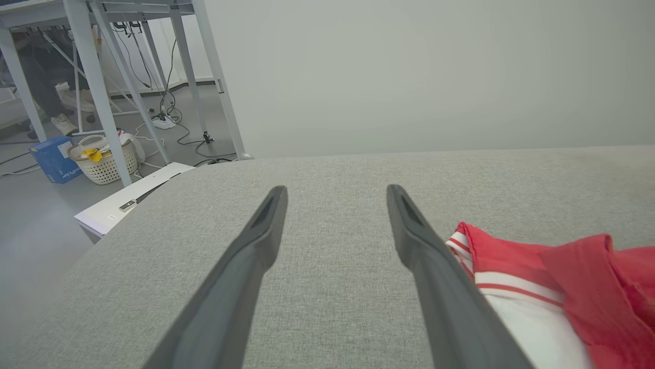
Does pixel <539, 280> sit beyond the 0.42 meters mark from the camera?
=> No.
closer one? pixel <517, 320> / pixel <456, 234>
Tell me briefly.
=> Pixel <517, 320>, it seems.
Depth ordering question: pixel <302, 282> in front of pixel <364, 352> relative to the camera?
=> No.
